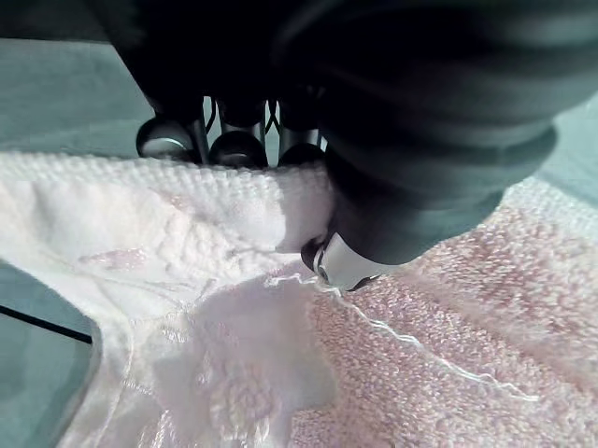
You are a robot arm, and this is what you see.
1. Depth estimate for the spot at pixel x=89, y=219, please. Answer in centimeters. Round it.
10 centimeters or so.
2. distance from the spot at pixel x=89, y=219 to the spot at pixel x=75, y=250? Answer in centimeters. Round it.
My estimate is 2 centimeters.
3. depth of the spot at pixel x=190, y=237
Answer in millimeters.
Close to 107 millimeters.
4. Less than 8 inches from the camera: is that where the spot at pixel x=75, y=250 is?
yes
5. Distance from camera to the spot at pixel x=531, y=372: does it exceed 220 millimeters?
no
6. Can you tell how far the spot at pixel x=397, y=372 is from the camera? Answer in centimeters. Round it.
Depth: 16 centimeters.
